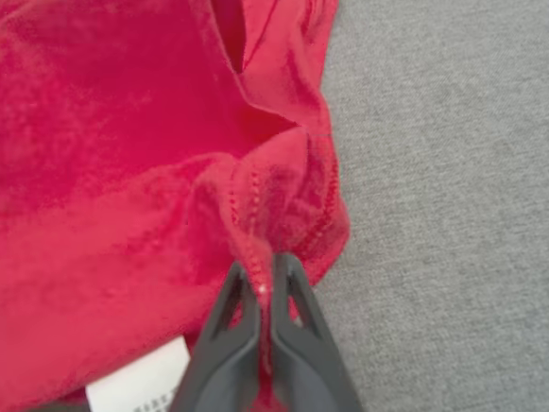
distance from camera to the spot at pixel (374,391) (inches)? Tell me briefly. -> Seen from the camera, the spot at pixel (374,391) lies at a depth of 4.8 inches.
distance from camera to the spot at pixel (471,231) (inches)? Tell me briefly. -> Seen from the camera, the spot at pixel (471,231) lies at a depth of 5.7 inches.
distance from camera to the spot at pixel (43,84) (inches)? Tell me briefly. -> Seen from the camera, the spot at pixel (43,84) lies at a depth of 6.1 inches.
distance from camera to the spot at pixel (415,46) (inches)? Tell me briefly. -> Seen from the camera, the spot at pixel (415,46) lies at a depth of 8.0 inches.
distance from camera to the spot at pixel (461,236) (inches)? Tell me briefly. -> Seen from the camera, the spot at pixel (461,236) lies at a depth of 5.7 inches.
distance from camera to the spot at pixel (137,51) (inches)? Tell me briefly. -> Seen from the camera, the spot at pixel (137,51) lies at a depth of 5.9 inches.
